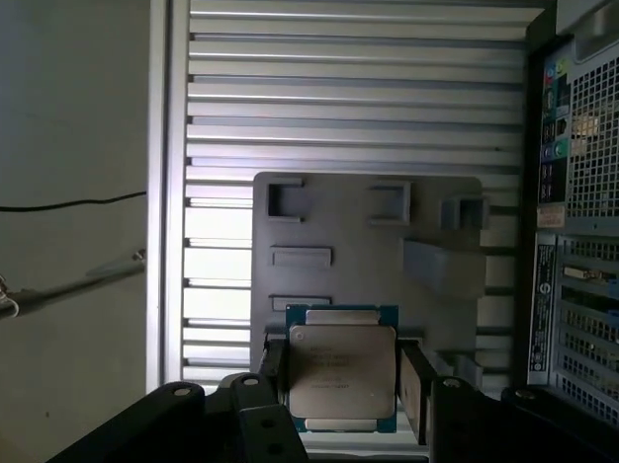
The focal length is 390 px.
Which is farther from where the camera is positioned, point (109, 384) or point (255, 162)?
point (109, 384)

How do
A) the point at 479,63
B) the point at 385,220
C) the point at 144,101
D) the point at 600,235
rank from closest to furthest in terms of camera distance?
the point at 600,235 → the point at 385,220 → the point at 479,63 → the point at 144,101

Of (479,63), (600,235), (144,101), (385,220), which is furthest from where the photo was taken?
(144,101)

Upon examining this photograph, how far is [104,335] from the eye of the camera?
1217 millimetres

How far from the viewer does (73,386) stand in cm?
122.8

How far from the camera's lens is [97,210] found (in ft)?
3.98

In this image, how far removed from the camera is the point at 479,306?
37.9cm

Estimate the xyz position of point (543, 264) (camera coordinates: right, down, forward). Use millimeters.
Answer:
(216, 30, 357)

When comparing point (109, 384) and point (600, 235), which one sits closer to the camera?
point (600, 235)

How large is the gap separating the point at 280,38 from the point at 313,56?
1.44 inches

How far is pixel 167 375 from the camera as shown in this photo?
1.268 feet

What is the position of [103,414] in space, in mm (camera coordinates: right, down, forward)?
(-658, 584, 1232)

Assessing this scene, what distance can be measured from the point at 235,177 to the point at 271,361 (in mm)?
269

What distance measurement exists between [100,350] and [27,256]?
377 millimetres

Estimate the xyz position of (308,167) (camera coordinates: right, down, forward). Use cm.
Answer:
(-0.1, -6.2, 37.8)

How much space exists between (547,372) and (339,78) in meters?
0.34

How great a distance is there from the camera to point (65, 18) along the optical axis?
1.20 metres

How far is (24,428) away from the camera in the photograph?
124.5 centimetres

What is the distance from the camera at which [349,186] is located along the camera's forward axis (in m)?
0.37

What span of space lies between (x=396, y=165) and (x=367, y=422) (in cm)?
26.8

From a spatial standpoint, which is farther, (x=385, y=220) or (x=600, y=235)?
(x=385, y=220)

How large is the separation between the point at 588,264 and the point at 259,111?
1.038 feet

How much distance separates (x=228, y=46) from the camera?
0.38m
